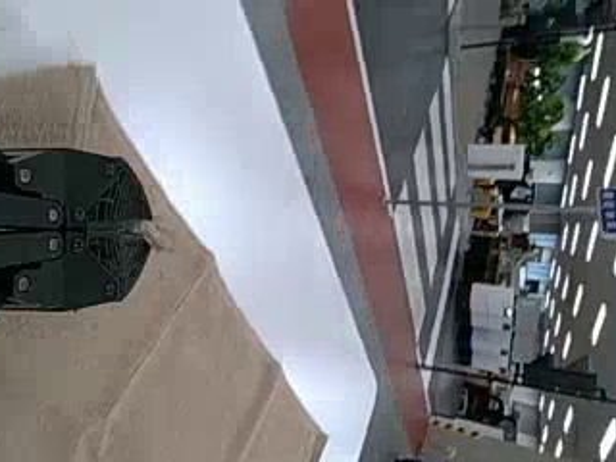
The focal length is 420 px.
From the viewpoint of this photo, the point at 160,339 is 32.9 cm away.
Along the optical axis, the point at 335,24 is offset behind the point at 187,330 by 213.6 cm.
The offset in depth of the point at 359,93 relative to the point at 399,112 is -97.5 cm.
